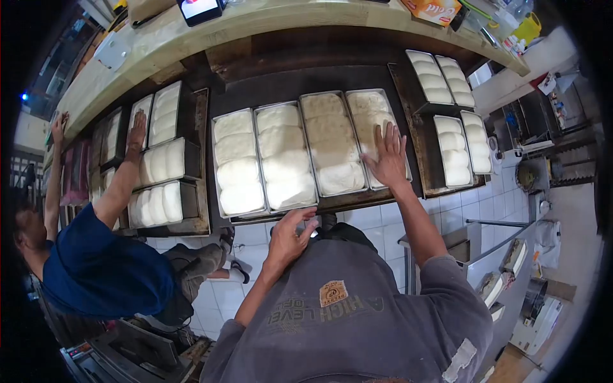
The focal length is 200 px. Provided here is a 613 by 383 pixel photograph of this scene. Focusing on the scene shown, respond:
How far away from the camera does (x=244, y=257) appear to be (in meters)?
1.450

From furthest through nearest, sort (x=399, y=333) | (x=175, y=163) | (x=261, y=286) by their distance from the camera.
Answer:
(x=175, y=163), (x=261, y=286), (x=399, y=333)

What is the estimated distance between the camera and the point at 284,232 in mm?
410

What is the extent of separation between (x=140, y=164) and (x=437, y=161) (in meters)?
1.159

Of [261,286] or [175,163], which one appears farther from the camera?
[175,163]

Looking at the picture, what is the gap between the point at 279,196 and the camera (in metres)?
0.543

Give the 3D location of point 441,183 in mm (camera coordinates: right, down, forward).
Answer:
(543, -32, 677)

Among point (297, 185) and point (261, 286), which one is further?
point (297, 185)

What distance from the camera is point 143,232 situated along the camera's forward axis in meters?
0.577

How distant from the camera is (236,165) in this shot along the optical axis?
549mm

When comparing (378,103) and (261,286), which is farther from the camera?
(378,103)

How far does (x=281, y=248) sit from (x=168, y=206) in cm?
42.6

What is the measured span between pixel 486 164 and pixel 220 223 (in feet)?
5.443

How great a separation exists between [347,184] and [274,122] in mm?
284

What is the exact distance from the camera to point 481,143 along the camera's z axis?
54.3cm

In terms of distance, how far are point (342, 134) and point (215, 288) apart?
1674 millimetres

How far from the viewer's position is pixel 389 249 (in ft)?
4.975

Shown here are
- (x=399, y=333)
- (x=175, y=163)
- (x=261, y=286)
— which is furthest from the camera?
(x=175, y=163)

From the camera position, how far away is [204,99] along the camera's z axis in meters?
0.679

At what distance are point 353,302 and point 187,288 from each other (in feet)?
2.340

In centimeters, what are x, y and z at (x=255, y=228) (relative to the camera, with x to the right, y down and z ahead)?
(-44.3, 30.4, 152.5)

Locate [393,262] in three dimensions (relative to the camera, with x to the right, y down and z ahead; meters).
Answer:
(0.726, 0.622, 1.526)

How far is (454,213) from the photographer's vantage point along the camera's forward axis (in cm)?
151.6
